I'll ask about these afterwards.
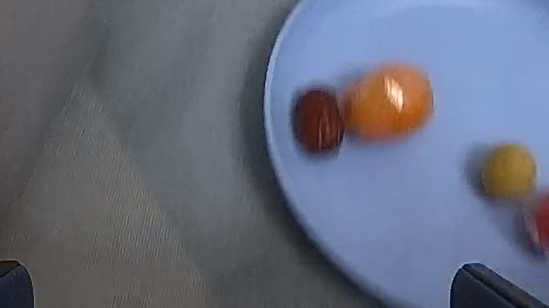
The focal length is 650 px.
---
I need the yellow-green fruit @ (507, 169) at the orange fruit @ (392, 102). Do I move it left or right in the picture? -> Left
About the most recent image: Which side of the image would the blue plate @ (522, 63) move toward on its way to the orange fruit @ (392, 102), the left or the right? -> Left
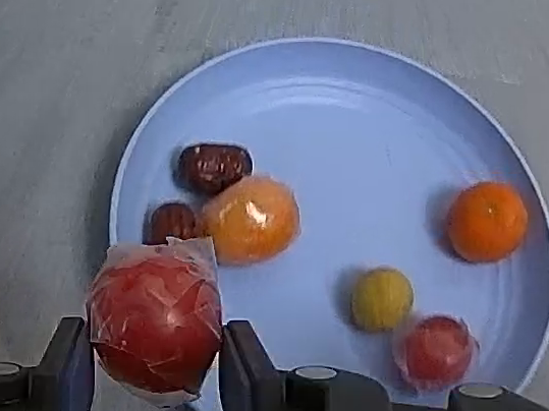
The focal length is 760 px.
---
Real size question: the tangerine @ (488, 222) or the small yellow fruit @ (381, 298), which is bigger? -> The tangerine
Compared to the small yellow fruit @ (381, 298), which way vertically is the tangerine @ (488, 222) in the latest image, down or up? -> Up
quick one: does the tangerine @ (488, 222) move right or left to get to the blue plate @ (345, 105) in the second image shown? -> Left
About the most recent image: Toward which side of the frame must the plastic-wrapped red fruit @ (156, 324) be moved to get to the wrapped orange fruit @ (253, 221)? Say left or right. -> Right
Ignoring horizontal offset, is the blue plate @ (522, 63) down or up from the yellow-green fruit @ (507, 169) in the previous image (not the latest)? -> Up
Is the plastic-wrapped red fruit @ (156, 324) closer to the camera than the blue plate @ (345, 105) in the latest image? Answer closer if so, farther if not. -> Closer
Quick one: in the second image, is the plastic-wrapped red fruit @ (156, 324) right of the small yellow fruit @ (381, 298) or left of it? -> Left
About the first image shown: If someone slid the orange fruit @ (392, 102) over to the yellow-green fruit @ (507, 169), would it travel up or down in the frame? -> Down
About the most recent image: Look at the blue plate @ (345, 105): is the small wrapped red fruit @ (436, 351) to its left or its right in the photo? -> Right
